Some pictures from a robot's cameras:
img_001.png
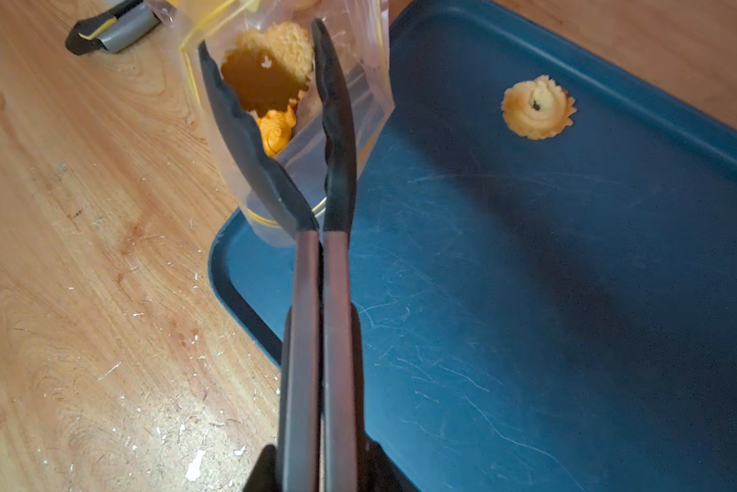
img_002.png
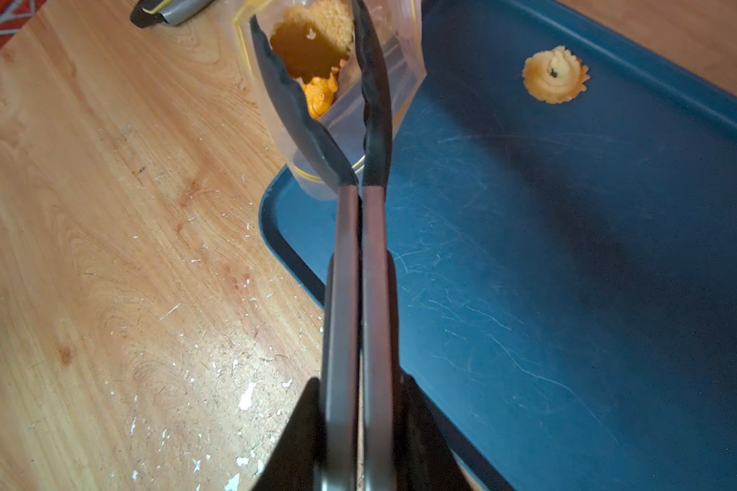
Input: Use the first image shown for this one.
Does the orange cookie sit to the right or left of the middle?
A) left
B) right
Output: B
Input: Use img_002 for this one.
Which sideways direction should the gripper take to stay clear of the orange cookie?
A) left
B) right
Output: A
